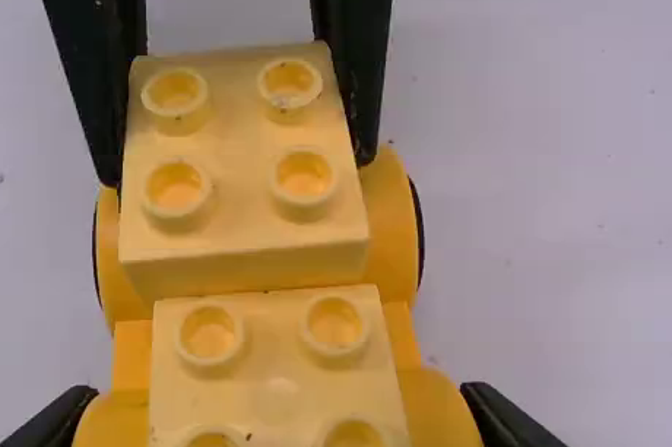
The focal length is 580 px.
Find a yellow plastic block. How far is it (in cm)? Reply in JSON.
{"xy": [278, 441], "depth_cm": 6.8}
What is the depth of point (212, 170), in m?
0.08
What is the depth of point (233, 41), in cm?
17.6
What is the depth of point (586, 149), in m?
0.15
